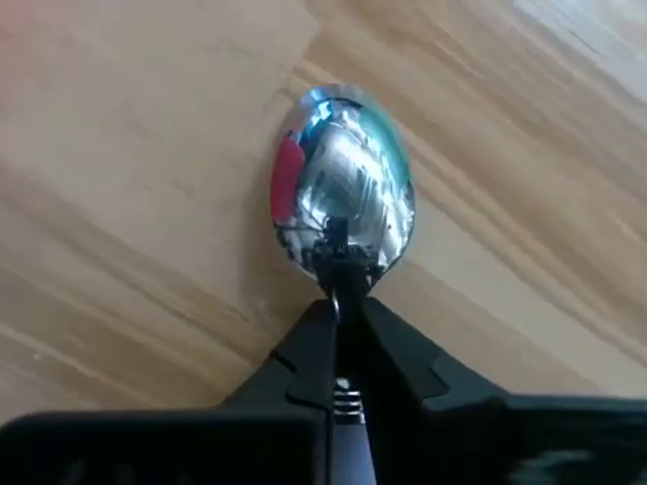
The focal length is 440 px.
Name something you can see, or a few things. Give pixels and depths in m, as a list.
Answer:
- silver spoon [343, 189]: 0.100 m

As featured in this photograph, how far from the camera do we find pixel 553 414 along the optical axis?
36 millimetres

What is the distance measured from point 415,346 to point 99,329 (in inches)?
2.88

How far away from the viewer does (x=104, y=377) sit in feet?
0.330

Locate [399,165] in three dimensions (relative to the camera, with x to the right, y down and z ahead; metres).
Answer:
(0.018, -0.018, 0.105)

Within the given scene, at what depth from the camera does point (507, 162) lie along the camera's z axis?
11.8cm

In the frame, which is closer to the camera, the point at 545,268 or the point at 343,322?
the point at 343,322

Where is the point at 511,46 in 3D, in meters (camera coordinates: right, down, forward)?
(0.050, -0.052, 0.119)

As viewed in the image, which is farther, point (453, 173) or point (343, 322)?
point (453, 173)

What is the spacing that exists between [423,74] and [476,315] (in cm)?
6.4

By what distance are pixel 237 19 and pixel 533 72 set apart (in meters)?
0.079

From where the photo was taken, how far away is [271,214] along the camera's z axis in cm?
10.4

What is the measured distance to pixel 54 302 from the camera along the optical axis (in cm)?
9.9

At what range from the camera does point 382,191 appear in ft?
0.335

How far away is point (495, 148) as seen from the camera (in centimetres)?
11.7

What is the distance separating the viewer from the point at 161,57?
0.344 feet

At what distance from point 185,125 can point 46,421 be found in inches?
3.32
